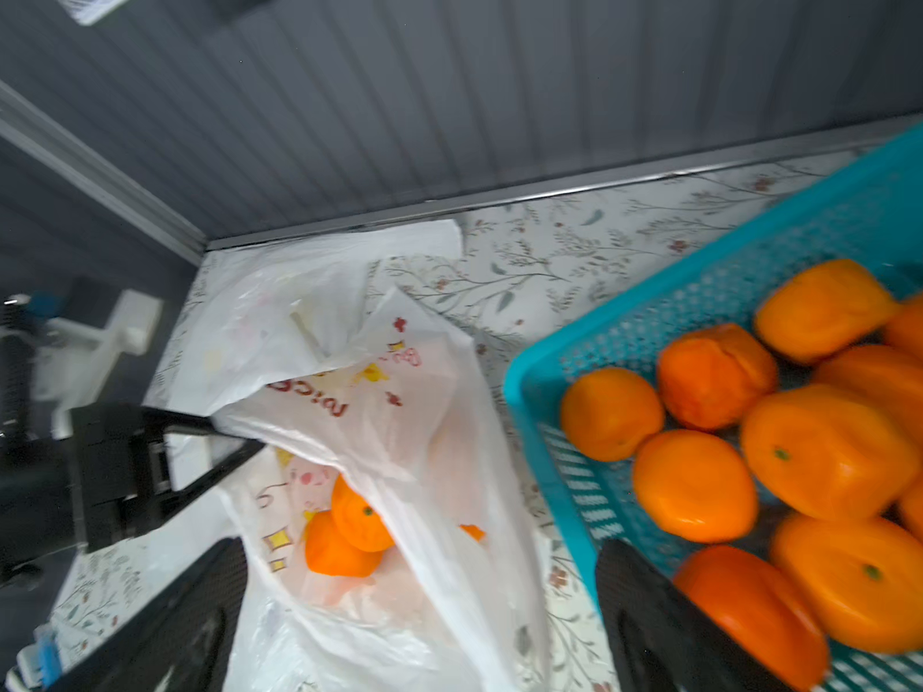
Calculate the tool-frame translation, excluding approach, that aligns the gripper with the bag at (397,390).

The gripper should go 27 mm to the left and 104 mm down.

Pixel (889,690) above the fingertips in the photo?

No.

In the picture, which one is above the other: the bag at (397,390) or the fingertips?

The bag at (397,390) appears above the fingertips in the picture.

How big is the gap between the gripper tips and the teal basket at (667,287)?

About 266 mm.

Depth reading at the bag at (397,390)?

Roughly 346 mm.

